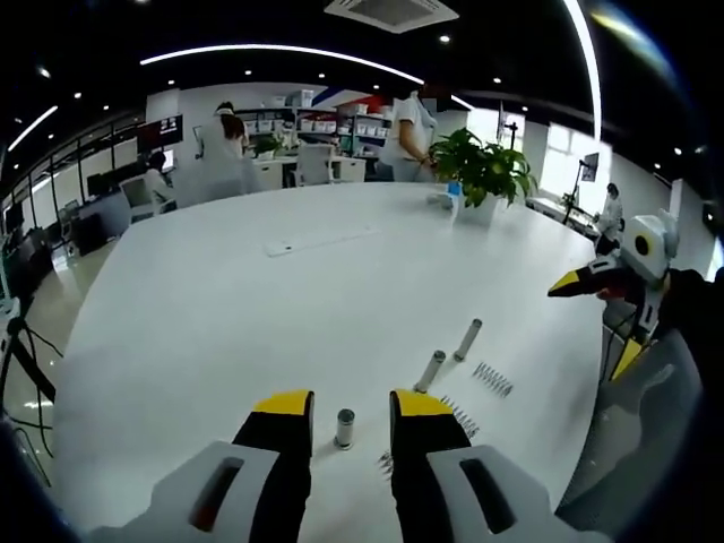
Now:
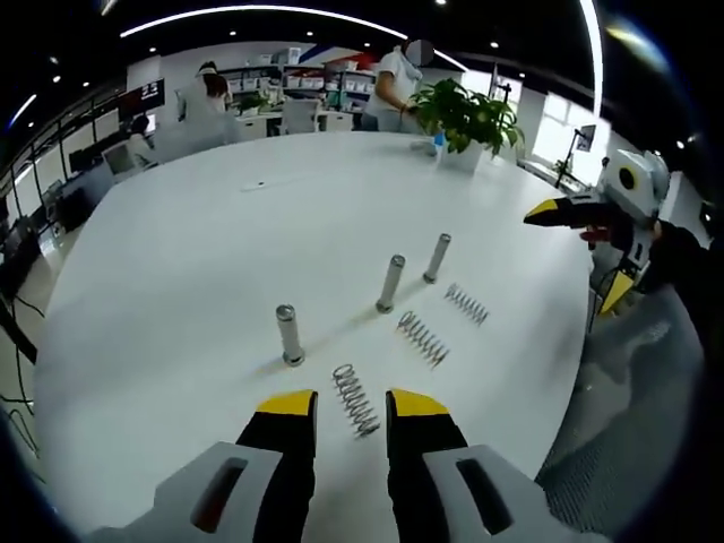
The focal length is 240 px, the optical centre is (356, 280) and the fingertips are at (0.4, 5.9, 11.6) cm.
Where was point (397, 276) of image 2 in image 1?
[436, 369]
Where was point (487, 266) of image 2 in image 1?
[509, 335]
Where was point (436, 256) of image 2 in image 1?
[466, 338]
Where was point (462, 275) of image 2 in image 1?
[487, 348]
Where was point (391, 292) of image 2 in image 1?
[430, 380]
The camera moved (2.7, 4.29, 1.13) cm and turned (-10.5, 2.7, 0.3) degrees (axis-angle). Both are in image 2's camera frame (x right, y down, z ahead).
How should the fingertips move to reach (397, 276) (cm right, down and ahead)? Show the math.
Match in image 1: (436, 369)
Lens distortion: too large to triangulate
Estimated depth ≈ 19.3 cm
Right of the camera = (x - centre x) · depth / focal length = (397 - 356) · 19.3 / 240 = 3.3 cm
Down from the camera = (y - centre y) · depth / focal length = (276 - 280) · 19.3 / 240 = -0.3 cm
Offset = (right, down, depth) - fingertips = (3.3, -0.3, 19.3) - (0.4, 5.9, 11.6) = (2.9, -6.2, 7.7) cm
If I closed now, would that point be between the fingertips? no
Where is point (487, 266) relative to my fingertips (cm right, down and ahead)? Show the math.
Match in image 1: (509, 335)
Lens distortion: too large to triangulate
Estimated depth ≈ 29.6 cm
Right of the camera ≈ 18.2 cm
Down from the camera ≈ -2.0 cm
Offset = (right, down, depth) - fingertips = (18.2, -2.0, 29.6) - (0.4, 5.9, 11.6) = (17.8, -7.9, 18.0) cm
If I closed now, would that point be between the fingertips? no
